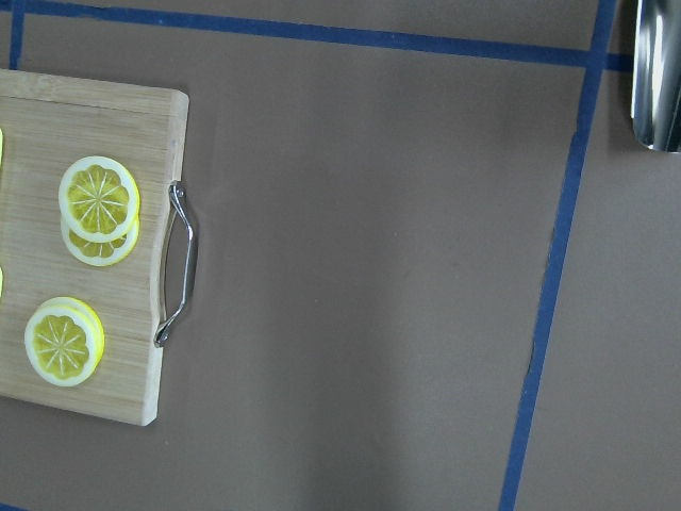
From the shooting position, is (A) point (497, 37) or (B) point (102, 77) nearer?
(A) point (497, 37)

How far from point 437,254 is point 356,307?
0.07 m

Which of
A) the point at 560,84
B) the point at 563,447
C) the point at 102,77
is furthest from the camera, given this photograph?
the point at 102,77

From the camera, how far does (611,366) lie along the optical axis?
0.32m

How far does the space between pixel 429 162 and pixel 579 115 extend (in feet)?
0.32

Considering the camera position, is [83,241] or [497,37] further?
[83,241]

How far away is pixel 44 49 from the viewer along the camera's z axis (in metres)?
0.36

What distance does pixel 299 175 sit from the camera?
33.8 centimetres

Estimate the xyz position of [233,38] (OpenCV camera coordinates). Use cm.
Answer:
(-7.4, -14.7, 33.6)

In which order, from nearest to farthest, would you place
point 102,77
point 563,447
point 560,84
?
point 560,84, point 563,447, point 102,77

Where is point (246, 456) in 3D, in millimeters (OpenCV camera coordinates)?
(-71, 150, 364)

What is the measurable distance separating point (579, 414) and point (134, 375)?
1.013ft

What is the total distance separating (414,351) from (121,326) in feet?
0.68

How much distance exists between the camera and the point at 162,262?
13.80 inches

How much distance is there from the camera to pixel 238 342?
1.170 feet

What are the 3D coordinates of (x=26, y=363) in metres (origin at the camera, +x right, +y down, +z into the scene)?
(-0.236, 0.082, 0.366)

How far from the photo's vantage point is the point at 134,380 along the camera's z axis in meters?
0.35

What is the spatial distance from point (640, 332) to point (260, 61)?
0.31 metres

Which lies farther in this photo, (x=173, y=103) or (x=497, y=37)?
(x=173, y=103)

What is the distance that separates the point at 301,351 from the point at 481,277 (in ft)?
0.44

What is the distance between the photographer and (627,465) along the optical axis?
32.4 centimetres

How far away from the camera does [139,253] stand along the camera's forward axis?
1.128 ft

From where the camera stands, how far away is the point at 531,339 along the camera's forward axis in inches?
12.81
